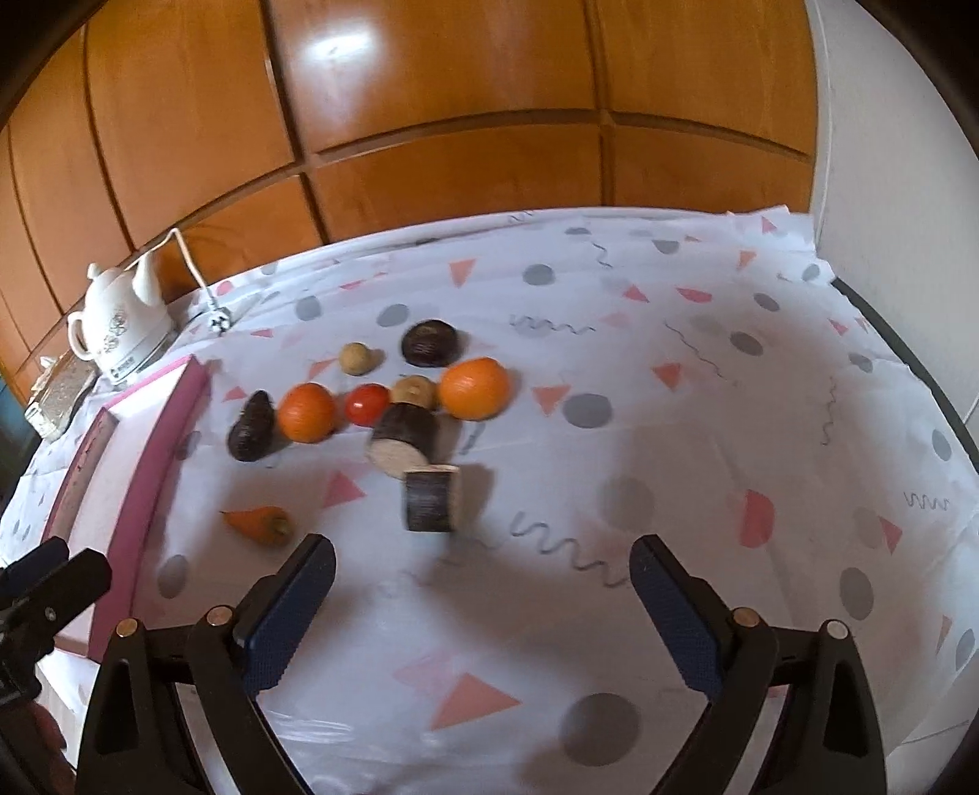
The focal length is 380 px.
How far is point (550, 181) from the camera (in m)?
0.395
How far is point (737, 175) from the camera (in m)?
0.351
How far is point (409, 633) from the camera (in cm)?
14.0
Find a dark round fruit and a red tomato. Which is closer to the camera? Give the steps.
Dark round fruit: at (429, 343), depth ≈ 25.8 cm
Red tomato: at (365, 404), depth ≈ 22.2 cm
Depths: 22.2 < 25.8
Answer: red tomato
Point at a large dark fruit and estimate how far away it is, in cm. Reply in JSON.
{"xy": [249, 437], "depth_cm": 20.8}
